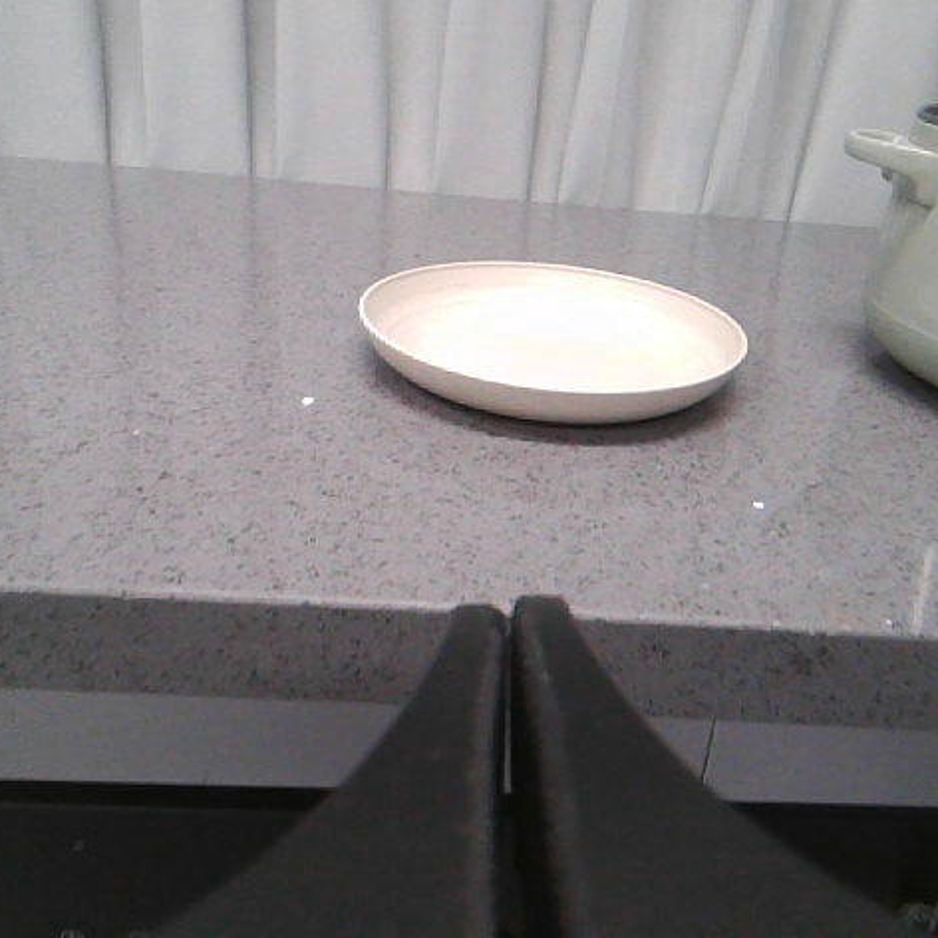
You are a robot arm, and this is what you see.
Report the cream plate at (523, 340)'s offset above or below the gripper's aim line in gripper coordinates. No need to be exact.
83 mm down.

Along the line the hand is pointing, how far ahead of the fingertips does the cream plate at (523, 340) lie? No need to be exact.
408 mm.

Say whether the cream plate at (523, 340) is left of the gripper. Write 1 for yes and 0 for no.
0

